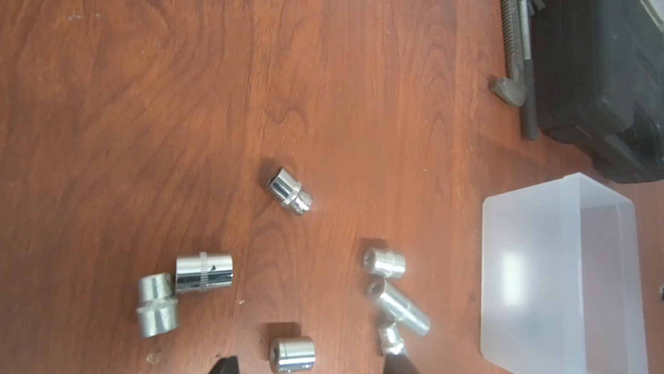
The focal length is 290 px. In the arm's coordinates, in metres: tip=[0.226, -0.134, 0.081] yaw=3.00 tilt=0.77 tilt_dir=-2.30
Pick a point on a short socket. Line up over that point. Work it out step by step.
Short socket: pixel (284, 186)
Going straight down, the gripper lands at: (252, 317)
Error right in the image ≈ 0.011 m
Error up in the image ≈ 0.065 m
Image right, in the arm's axes = (cos(yaw), sin(yaw)) = (cos(3.00), sin(3.00)) = (-0.990, 0.141)
Image up, in the arm's axes = (-sin(yaw), cos(yaw)) = (-0.141, -0.990)
Move = error right × image right + error up × image up = 0.011 × (-0.990, 0.141) + 0.065 × (-0.141, -0.990) = (-0.020, -0.063) m
Target = tip + move = (0.226, -0.134) + (-0.020, -0.063) = (0.206, -0.197) m
Length of the move = √((-0.020)² + (-0.063)²) = 0.066 m
Already lined up (within 0.02 m)? 0.066 ≥ 0.02, so no
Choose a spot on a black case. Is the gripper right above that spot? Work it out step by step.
Black case: pixel (605, 93)
Going straight down, the gripper lands at: (252, 317)
Error right in the image ≈ 0.315 m
Error up in the image ≈ 0.169 m
Image right, in the arm's axes = (cos(yaw), sin(yaw)) = (cos(3.00), sin(3.00)) = (-0.990, 0.141)
Image up, in the arm's axes = (-sin(yaw), cos(yaw)) = (-0.141, -0.990)
Move = error right × image right + error up × image up = 0.315 × (-0.990, 0.141) + 0.169 × (-0.141, -0.990) = (-0.336, -0.123) m
Target = tip + move = (0.226, -0.134) + (-0.336, -0.123) = (-0.110, -0.257) m
Length of the move = √((-0.336)² + (-0.123)²) = 0.358 m
Lined up (within 0.02 m)? 0.358 ≥ 0.02, so no
